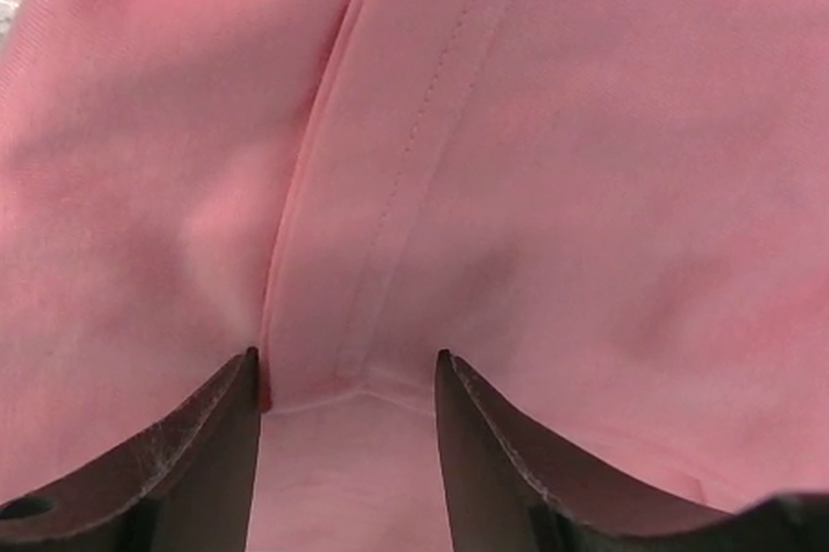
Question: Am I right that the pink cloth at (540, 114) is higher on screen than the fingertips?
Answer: yes

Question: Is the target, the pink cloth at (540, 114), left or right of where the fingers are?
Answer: right

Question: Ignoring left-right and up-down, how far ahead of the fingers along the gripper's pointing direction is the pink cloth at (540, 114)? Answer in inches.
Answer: 0.9 inches

